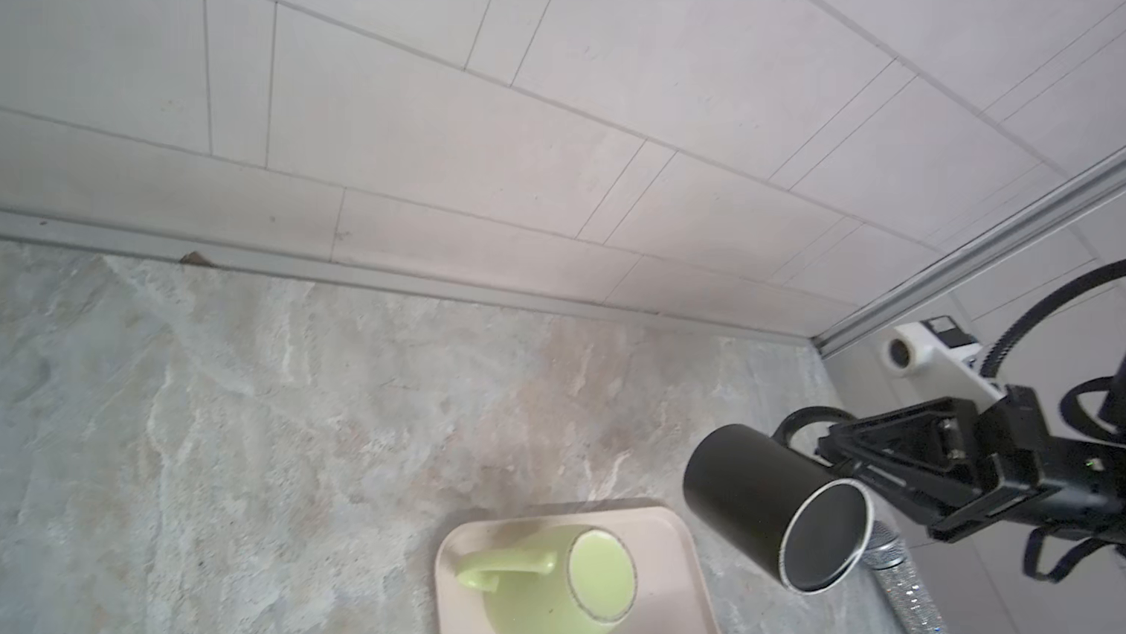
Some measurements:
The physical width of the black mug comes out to 7.4 cm.
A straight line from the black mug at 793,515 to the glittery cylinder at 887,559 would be 40.1 cm long.
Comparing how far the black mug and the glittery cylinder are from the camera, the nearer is the black mug.
